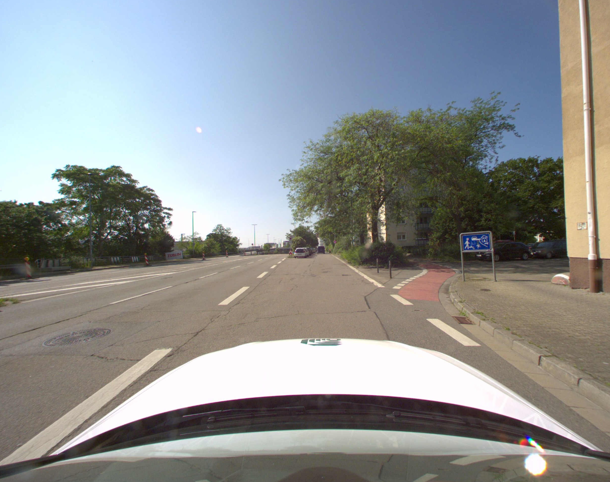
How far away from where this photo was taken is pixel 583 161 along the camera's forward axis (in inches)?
238

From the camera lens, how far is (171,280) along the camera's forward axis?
1215cm

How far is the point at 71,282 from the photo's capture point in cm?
1239

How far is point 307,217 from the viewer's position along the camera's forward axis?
2347 cm

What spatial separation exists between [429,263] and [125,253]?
4162 cm

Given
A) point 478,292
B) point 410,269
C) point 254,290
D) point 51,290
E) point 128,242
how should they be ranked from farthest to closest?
1. point 128,242
2. point 410,269
3. point 51,290
4. point 254,290
5. point 478,292

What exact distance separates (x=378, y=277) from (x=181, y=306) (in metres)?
8.28

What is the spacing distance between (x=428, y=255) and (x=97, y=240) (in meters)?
48.2

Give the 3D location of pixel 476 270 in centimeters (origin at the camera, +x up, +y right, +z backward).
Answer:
(-167, 986, -1346)

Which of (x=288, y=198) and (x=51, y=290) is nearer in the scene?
(x=51, y=290)

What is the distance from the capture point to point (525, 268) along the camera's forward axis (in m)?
13.8

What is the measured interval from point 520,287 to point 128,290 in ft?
42.8

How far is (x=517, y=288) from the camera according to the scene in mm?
7011

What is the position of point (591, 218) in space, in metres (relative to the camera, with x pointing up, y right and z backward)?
(0.57, 7.32, -5.86)

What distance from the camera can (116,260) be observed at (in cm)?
3482

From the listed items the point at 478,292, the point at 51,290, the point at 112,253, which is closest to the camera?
the point at 478,292

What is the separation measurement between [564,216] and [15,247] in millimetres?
37573

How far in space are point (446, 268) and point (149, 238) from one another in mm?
47619

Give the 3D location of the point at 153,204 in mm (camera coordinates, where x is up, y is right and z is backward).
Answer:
(6259, -25805, -43683)

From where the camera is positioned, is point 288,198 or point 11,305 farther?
point 288,198

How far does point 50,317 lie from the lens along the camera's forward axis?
5621 millimetres

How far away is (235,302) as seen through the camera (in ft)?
22.5

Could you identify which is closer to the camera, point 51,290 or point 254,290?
point 254,290
